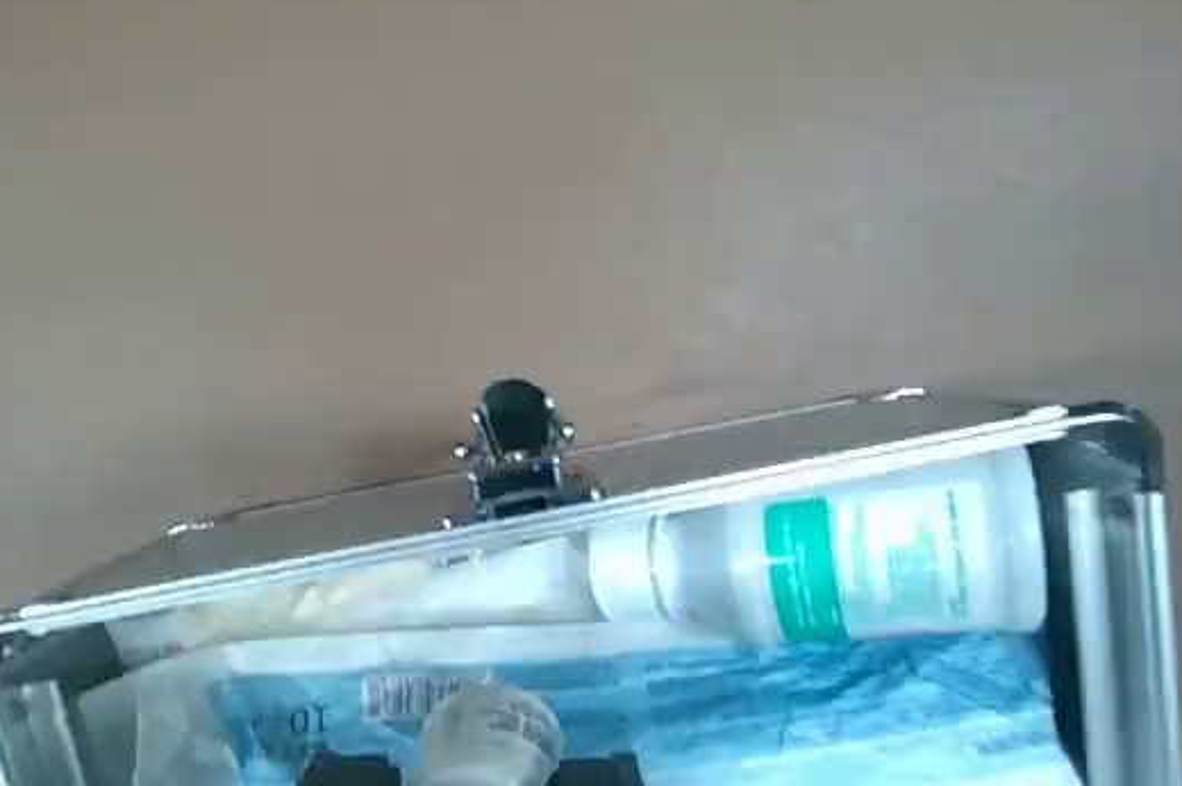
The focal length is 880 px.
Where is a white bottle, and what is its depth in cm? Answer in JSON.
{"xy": [928, 548], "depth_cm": 18.6}
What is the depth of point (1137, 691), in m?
0.180
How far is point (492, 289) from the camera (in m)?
0.285
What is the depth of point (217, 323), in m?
0.289
